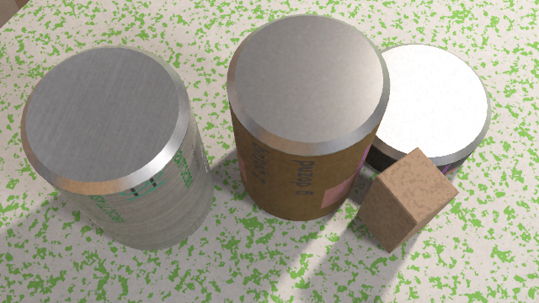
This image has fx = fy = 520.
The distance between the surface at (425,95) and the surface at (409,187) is 80 millimeters.
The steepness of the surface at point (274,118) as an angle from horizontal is 0 degrees.
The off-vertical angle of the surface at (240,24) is 90 degrees.
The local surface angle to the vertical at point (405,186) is 90 degrees.
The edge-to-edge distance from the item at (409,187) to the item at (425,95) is 5 millimeters.
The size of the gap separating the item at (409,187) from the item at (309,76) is 10 millimeters.
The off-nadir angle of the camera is 24 degrees.
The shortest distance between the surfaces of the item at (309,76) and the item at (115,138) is 17 millimeters.
